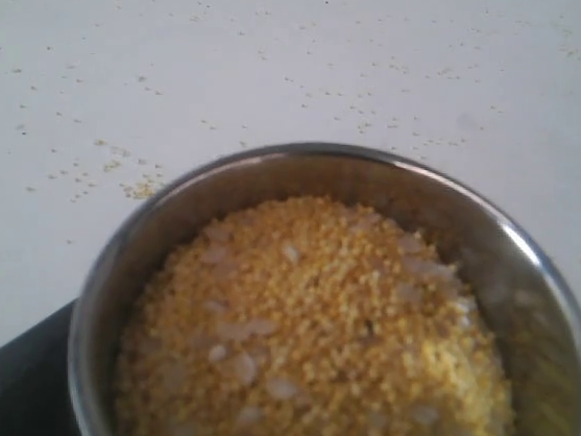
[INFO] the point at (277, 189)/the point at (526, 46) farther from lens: The point at (526, 46).
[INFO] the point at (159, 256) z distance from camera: 8.7 centimetres.
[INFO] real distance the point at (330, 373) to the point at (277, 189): 3.6 centimetres.
